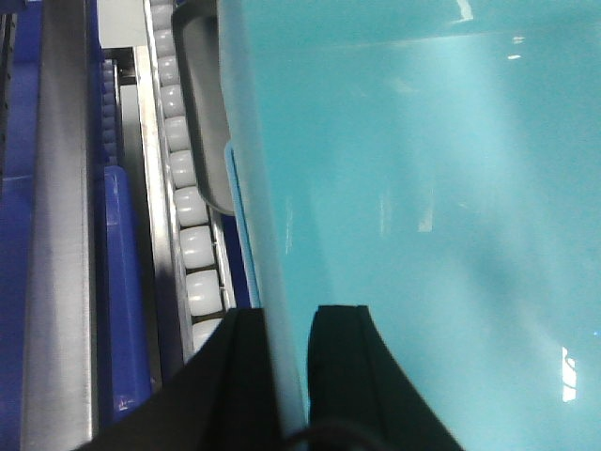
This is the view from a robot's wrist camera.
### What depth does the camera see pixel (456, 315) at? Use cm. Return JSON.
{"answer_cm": 20.1}

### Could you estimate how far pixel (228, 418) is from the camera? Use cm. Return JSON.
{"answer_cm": 7.3}

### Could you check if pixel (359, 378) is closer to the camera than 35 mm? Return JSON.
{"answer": false}

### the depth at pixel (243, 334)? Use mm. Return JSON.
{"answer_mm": 96}

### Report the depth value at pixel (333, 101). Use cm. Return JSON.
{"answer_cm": 21.7}

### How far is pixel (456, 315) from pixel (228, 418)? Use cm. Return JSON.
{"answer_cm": 15.2}

